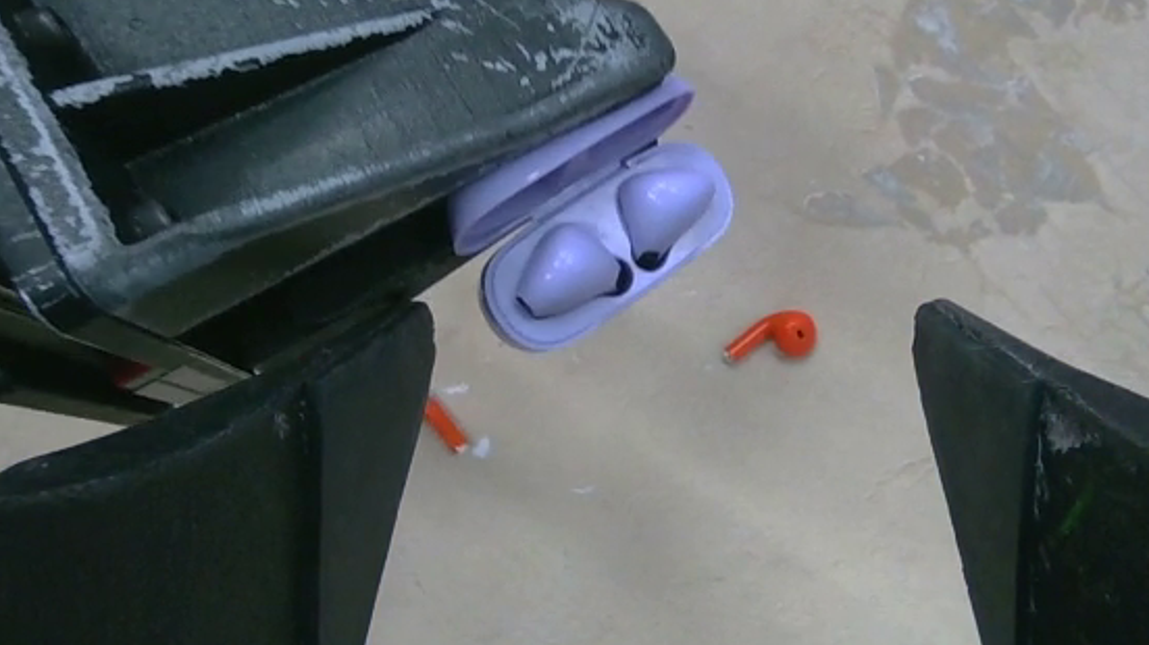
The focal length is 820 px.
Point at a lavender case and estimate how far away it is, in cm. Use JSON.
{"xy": [619, 207], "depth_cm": 14.0}
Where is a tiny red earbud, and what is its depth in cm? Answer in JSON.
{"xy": [792, 327], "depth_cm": 28.1}
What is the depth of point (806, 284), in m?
0.30
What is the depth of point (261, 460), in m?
0.09
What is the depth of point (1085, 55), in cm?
32.6
